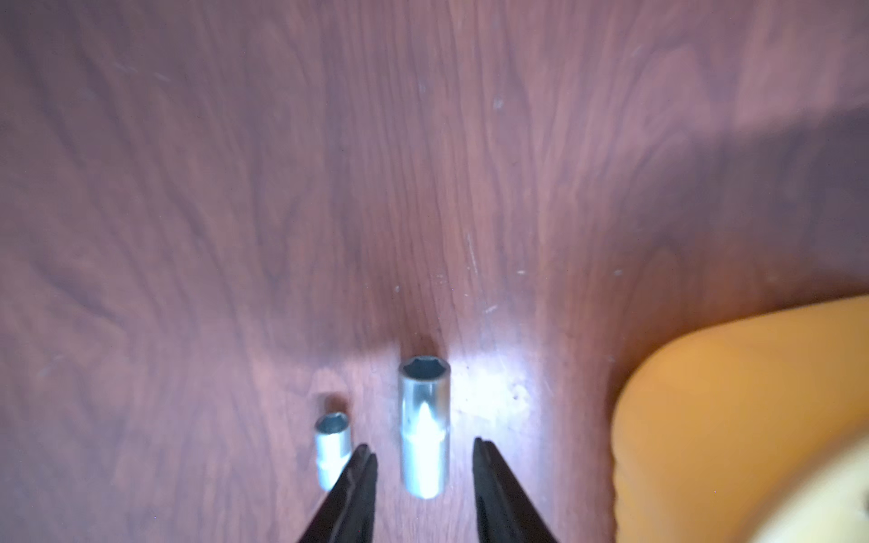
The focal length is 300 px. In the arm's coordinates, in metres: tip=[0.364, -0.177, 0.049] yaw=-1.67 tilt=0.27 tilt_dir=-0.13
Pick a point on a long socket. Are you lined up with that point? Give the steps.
Long socket: pixel (424, 423)
Where the gripper would land: (428, 417)
Offset right in the picture ≈ -0.002 m
Offset up in the picture ≈ -0.002 m
Picture right, in the arm's axes = (cos(yaw), sin(yaw)) = (cos(-1.67), sin(-1.67)) = (-0.099, -0.995)
Picture up, in the arm's axes = (-sin(yaw), cos(yaw)) = (0.995, -0.099)
Move = offset right * picture right + offset up * picture up = -0.002 * (-0.099, -0.995) + (-0.002) * (0.995, -0.099) = (-0.002, 0.002) m
New position = tip + move = (0.364, -0.177) + (-0.002, 0.002) = (0.362, -0.175) m
Length of the move = sqrt((-0.002)^2 + 0.002^2) = 0.003 m
Lined up (within 0.02 m)? 0.003 < 0.02, so yes
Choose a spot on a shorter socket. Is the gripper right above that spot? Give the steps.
Shorter socket: pixel (332, 445)
Where the gripper would land: (428, 417)
Offset right in the picture ≈ -0.037 m
Offset up in the picture ≈ -0.015 m
Picture right, in the arm's axes = (cos(yaw), sin(yaw)) = (cos(-1.67), sin(-1.67)) = (-0.099, -0.995)
Picture up, in the arm's axes = (-sin(yaw), cos(yaw)) = (0.995, -0.099)
Move = offset right * picture right + offset up * picture up = -0.037 * (-0.099, -0.995) + (-0.015) * (0.995, -0.099) = (-0.011, 0.038) m
New position = tip + move = (0.364, -0.177) + (-0.011, 0.038) = (0.353, -0.139) m
Length of the move = sqrt((-0.011)^2 + 0.038^2) = 0.040 m
Lined up (within 0.02 m)? 0.040 >= 0.02, so no
